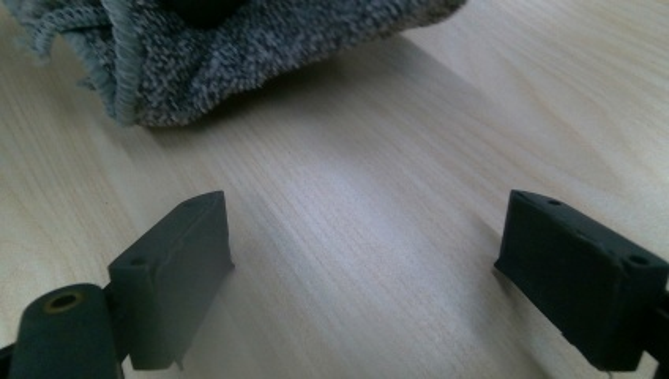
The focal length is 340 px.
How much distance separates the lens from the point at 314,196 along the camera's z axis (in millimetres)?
113

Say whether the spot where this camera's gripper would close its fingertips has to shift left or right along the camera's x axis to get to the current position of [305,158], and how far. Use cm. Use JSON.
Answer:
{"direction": "left", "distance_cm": 1.9}

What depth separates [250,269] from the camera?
0.332 feet

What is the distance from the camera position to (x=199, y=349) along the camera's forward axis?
0.091m

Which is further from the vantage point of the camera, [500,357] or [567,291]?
[500,357]

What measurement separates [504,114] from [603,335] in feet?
0.290

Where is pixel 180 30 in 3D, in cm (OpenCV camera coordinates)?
(-4.9, -5.1, 10.9)

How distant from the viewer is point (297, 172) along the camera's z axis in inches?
4.62

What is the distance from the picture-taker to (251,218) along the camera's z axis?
0.109 m

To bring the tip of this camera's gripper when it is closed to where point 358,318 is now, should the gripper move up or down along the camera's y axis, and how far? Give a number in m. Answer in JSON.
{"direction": "down", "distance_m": 0.029}

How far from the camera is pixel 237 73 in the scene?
0.117 m

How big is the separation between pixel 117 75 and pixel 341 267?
90 millimetres

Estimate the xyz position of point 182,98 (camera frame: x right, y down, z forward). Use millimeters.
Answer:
(-51, -31, 116)

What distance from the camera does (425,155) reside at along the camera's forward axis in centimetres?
12.0

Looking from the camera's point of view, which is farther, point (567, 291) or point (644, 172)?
point (644, 172)

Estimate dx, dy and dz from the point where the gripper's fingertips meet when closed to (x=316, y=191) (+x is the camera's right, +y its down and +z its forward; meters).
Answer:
(-0.015, -0.006, 0.001)

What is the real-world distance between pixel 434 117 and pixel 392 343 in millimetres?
81

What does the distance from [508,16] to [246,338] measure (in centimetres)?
17.1

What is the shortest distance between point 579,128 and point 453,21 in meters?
0.072

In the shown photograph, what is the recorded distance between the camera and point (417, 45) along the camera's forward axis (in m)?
0.148

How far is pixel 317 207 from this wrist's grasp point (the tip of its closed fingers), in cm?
1.4

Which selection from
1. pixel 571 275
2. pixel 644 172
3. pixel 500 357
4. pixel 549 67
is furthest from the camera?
pixel 549 67

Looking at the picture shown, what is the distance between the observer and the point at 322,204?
11.1 cm

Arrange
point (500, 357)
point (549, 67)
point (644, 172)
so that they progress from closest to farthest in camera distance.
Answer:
point (500, 357)
point (644, 172)
point (549, 67)

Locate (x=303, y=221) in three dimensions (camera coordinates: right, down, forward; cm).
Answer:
(-1.0, 1.0, 10.8)

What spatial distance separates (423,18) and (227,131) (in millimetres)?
78
